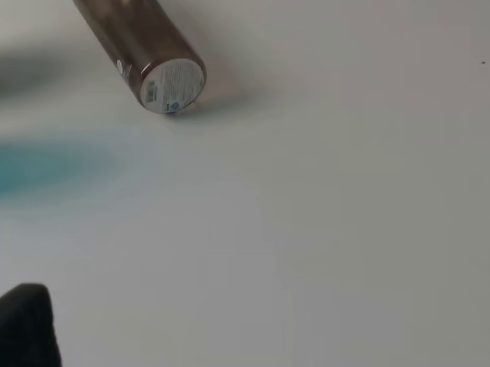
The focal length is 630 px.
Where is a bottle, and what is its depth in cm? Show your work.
Pixel: (152, 56)
Opposite edges: (103, 47), (159, 5)
Size in pixels = √((159 - 103)² + (47 - 5)²) = 70 px
Actual size ≈ 5.7 cm
Distance from the camera = focal length × actual size / size in pixels = 630 × 5.7 / 70 = 51.3 cm
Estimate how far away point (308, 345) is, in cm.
38.7
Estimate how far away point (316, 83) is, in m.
0.538
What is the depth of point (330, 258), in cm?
42.6
